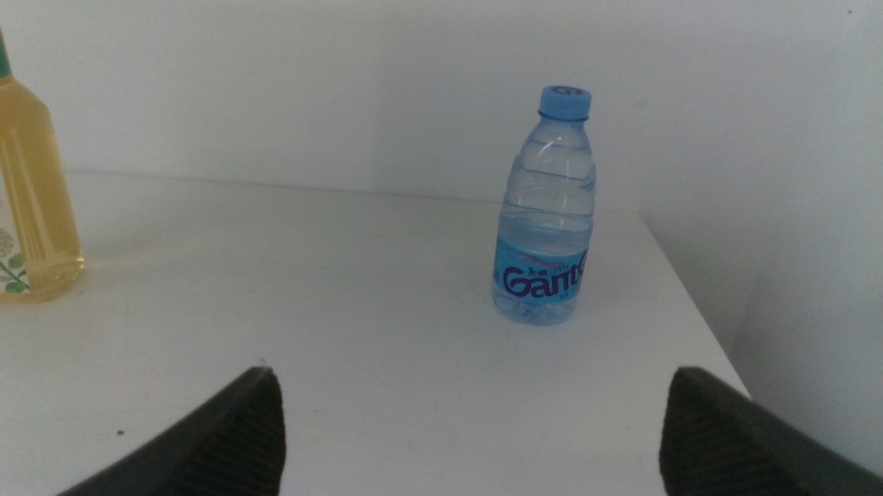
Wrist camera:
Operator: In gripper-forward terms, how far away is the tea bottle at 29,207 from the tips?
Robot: roughly 279 mm
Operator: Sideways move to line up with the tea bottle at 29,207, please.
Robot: 269 mm to the left
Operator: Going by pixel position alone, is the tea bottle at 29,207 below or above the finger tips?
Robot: above
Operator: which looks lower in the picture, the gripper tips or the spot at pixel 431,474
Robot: the spot at pixel 431,474
